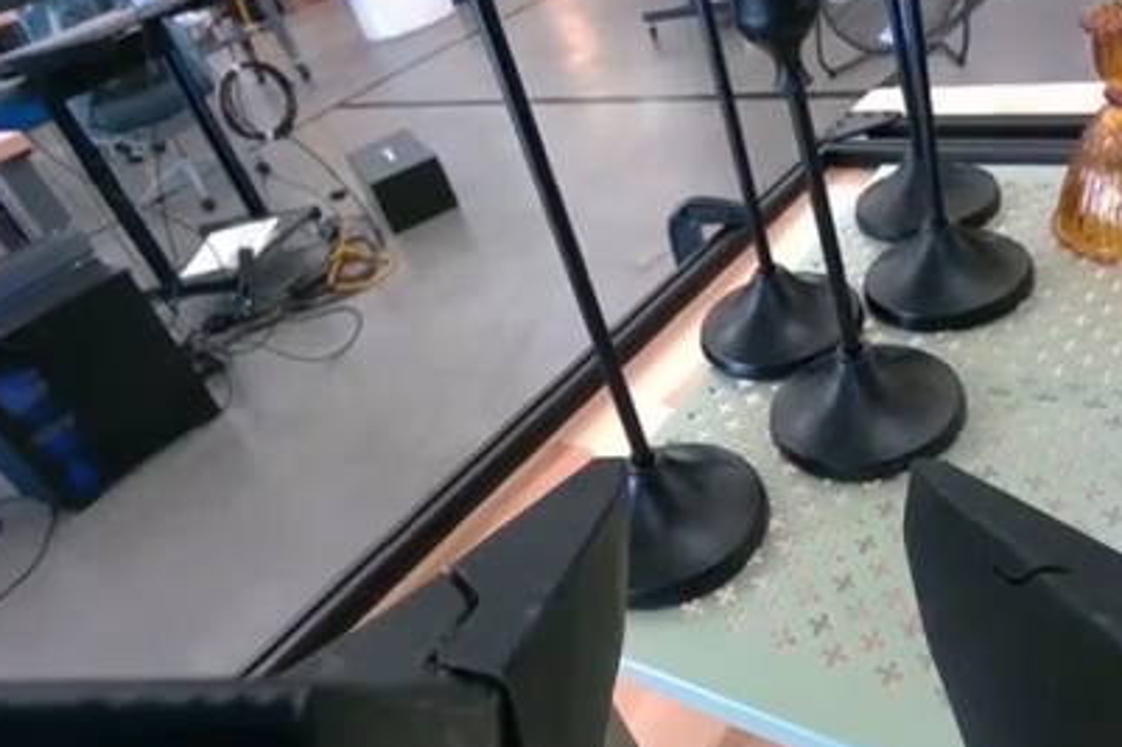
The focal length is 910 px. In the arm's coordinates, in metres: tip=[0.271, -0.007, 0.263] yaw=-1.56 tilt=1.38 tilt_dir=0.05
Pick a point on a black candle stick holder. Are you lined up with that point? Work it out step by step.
Black candle stick holder: at (949, 278)
Where the gripper would land if it went straight down: below the picture
Error right in the picture ~ 0.075 m
Error up in the picture ~ 0.235 m
Picture right, in the arm's axes = (cos(yaw), sin(yaw)) = (cos(-1.56), sin(-1.56)) = (0.011, -1.000)
Picture up, in the arm's axes = (-sin(yaw), cos(yaw)) = (1.000, 0.011)
Move = error right * picture right + error up * picture up = 0.075 * (0.011, -1.000) + 0.235 * (1.000, 0.011) = (0.236, -0.072) m
Goal = tip + move = (0.271, -0.007) + (0.236, -0.072) = (0.507, -0.079) m
Distance to move = sqrt(0.236**2 + (-0.072)**2) = 0.247 m
Lined up (within 0.02 m)? 0.247 >= 0.02, so no
